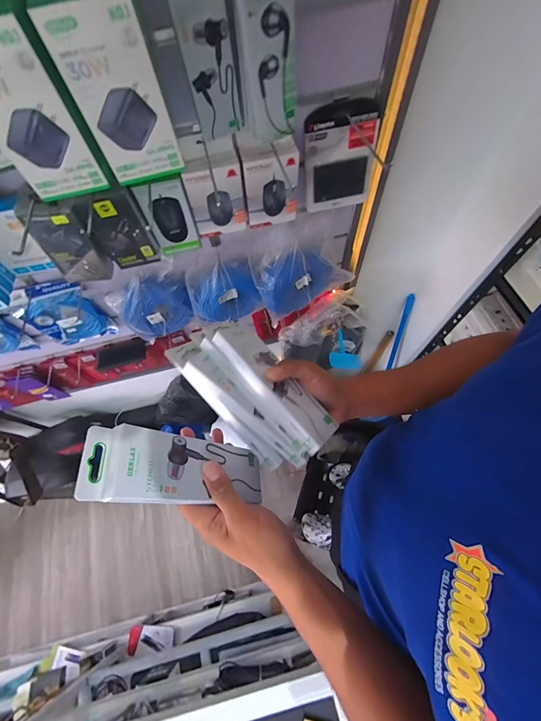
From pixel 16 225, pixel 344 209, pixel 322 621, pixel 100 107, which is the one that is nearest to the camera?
pixel 322 621

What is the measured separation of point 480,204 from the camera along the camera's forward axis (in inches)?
31.88

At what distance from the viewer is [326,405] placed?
0.402 m

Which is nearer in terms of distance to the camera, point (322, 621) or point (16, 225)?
point (322, 621)

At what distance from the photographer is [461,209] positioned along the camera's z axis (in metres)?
0.837

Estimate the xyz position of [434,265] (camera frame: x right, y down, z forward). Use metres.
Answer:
(0.572, -0.332, 1.080)

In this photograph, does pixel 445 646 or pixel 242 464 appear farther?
pixel 242 464

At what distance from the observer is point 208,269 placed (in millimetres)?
694

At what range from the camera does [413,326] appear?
133.4 centimetres

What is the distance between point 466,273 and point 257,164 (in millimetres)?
911

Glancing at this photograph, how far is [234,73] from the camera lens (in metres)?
0.387

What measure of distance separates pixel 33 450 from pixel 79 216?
1228 mm

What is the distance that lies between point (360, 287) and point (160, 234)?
2.879ft

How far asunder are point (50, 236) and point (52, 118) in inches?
8.05

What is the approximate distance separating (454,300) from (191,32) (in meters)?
1.190

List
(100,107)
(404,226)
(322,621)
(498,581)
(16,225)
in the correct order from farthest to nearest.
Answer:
(404,226), (16,225), (100,107), (322,621), (498,581)

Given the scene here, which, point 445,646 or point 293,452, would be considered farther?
point 293,452

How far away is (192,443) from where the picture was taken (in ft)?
1.059

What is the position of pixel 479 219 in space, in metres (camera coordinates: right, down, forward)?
(0.580, -0.391, 0.863)

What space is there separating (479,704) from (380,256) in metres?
1.105

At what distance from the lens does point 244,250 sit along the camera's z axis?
71.2cm

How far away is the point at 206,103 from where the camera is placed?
0.410 metres

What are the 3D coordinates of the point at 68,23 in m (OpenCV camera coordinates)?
(-0.182, -0.303, 0.279)
